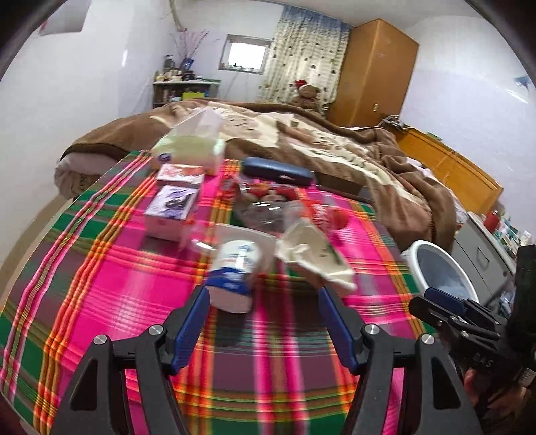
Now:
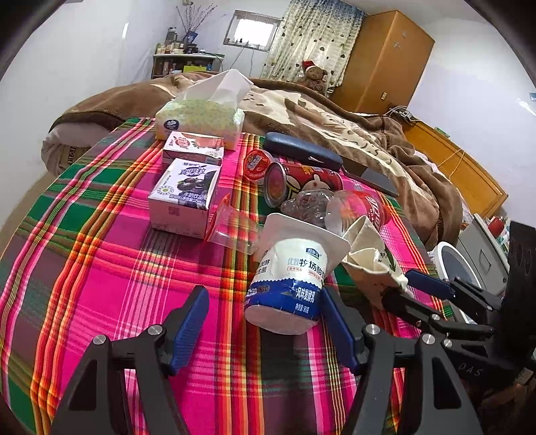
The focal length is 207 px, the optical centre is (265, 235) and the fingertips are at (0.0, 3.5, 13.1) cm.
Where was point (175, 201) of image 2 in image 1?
[162, 216]
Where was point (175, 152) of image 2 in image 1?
[164, 180]
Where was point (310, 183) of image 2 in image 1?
[265, 197]
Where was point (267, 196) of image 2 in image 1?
[237, 210]
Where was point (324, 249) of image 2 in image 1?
[256, 245]
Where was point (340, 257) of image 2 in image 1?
[270, 251]
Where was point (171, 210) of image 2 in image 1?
[160, 222]
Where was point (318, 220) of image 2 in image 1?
[262, 224]
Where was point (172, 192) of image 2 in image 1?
[160, 209]
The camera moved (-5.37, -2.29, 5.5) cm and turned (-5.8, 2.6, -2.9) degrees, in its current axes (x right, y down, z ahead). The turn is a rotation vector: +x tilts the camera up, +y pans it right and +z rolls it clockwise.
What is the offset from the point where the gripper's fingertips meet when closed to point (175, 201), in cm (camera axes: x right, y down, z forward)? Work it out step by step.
In image 1: (162, 216)
Lens distortion: too large to triangulate
Depth: about 14.4 cm
Right of the camera: about -6.8 cm
Down from the camera: about -2.5 cm
Offset = (right, down, depth) - fingertips = (-6.8, -2.5, 14.4) - (0.0, 3.5, 13.1) = (-6.8, -6.0, 1.3) cm
Between the fingers? no
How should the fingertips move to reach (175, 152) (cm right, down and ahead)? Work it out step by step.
In image 1: (164, 180)
Lens distortion: too large to triangulate
Depth: about 19.5 cm
Right of the camera: about -9.8 cm
Down from the camera: about -9.0 cm
Offset = (right, down, depth) - fingertips = (-9.8, -9.0, 19.5) - (0.0, 3.5, 13.1) = (-9.8, -12.5, 6.4) cm
Between the fingers? no
